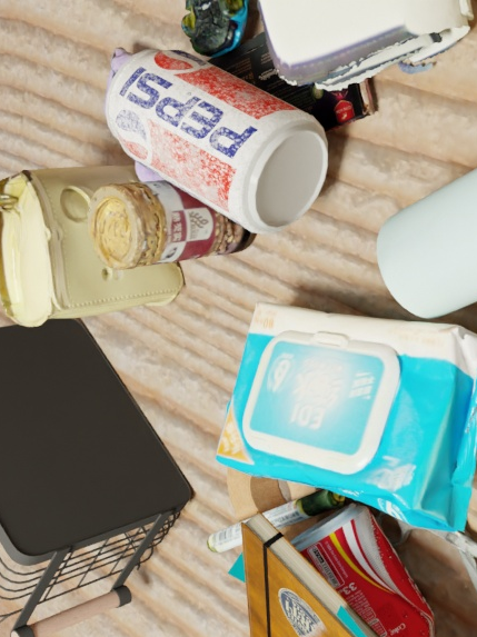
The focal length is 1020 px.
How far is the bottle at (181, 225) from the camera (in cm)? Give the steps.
Edge pixels: (98, 255), (253, 234)
Actual size parallel to the image plane ≈ 10.6 cm
Size in the image = sqrt((253 - 98)^2 + (255 - 234)^2) = 156 px
Depth = focal length * actual size / size in the image = 1020 * 10.6 / 156 = 69.3 cm
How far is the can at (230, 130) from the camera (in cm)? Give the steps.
Edge pixels: (108, 81), (319, 194)
Actual size parallel to the image plane ≈ 15.1 cm
Size in the image = sqrt((319 - 108)^2 + (194 - 81)^2) = 239 px
Depth = focal length * actual size / size in the image = 1020 * 15.1 / 239 = 64.4 cm
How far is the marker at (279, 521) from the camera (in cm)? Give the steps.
Edge pixels: (207, 547), (341, 495)
Actual size parallel to the image plane ≈ 10.1 cm
Size in the image = sqrt((341 - 207)^2 + (547 - 495)^2) = 144 px
Depth = focal length * actual size / size in the image = 1020 * 10.1 / 144 = 71.5 cm
